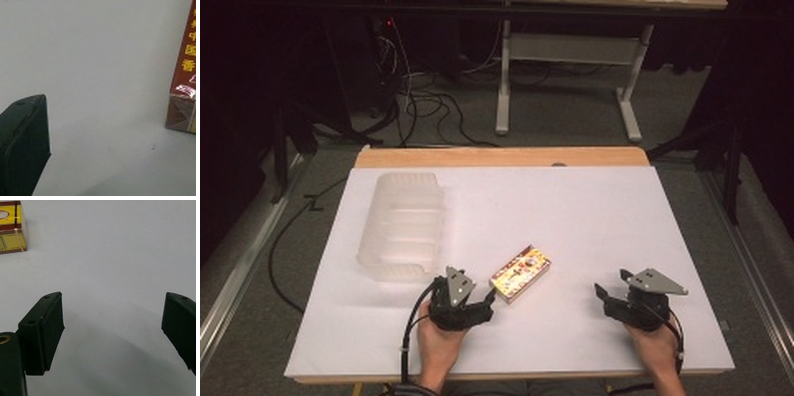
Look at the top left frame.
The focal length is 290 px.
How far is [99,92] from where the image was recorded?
15.3 cm

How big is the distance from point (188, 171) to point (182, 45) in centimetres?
6.0

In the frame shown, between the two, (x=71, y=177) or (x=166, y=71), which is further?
(x=166, y=71)

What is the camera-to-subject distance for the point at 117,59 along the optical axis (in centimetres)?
16.8

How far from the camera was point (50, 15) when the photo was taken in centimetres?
20.2

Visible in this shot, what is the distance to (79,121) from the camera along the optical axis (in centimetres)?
14.2

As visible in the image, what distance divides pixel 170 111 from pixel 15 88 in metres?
0.085

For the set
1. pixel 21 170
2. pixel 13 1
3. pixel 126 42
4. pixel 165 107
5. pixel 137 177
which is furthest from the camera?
pixel 13 1

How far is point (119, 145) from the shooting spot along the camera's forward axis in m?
0.131

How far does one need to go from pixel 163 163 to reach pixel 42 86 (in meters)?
0.077

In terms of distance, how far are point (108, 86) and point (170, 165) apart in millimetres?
55

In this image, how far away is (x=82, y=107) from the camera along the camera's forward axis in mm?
147

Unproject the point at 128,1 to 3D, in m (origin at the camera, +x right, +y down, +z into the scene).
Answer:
(0.022, -0.070, 0.206)

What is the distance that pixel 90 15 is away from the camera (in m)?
0.199

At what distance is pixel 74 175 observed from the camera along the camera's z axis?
12.4 centimetres

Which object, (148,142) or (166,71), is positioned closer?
(148,142)

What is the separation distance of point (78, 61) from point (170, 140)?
0.072 meters

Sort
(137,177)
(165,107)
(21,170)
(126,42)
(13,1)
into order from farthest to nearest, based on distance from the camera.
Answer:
(13,1) > (126,42) > (165,107) > (137,177) > (21,170)

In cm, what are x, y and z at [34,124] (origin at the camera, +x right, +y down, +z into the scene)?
(-1.8, 0.8, 8.5)

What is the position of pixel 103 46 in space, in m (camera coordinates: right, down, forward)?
(0.004, -0.032, 0.176)

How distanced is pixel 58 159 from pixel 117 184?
2.9cm

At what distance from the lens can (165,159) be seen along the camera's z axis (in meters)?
0.125

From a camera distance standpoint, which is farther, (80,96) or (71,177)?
(80,96)
